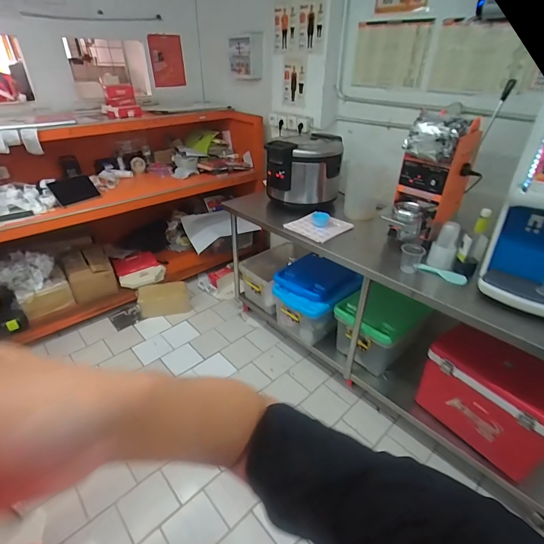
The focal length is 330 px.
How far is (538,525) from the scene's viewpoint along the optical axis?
1.28 m

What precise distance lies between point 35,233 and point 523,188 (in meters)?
2.33

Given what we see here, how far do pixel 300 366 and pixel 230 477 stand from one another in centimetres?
166.2

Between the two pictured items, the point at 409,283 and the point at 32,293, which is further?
the point at 32,293

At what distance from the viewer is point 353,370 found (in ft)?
5.80

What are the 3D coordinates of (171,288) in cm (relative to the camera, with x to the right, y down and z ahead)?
(-73.8, 11.8, 238.9)

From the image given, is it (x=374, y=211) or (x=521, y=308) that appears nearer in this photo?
(x=521, y=308)

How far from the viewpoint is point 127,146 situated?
252.8 centimetres

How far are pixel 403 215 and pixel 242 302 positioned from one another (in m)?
1.31

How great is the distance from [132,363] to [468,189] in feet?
7.01

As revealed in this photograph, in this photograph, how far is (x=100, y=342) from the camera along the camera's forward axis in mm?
2180

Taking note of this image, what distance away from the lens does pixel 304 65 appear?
6.349 ft

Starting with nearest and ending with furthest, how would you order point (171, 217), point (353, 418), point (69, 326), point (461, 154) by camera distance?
point (461, 154) < point (353, 418) < point (69, 326) < point (171, 217)

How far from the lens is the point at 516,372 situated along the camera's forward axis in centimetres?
129.7

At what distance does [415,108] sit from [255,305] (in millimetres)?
1463

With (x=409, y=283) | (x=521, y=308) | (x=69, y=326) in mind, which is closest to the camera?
(x=521, y=308)

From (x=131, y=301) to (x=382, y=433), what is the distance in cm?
183.9

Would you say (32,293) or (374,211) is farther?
(32,293)

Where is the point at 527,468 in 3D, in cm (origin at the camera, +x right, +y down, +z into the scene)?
(96.2, 73.9, 122.7)

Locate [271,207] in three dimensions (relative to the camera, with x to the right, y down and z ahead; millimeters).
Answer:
(-1, -385, 1946)

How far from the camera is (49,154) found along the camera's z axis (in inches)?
85.32

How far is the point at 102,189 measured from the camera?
2.19m

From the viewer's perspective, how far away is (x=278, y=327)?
83.49 inches
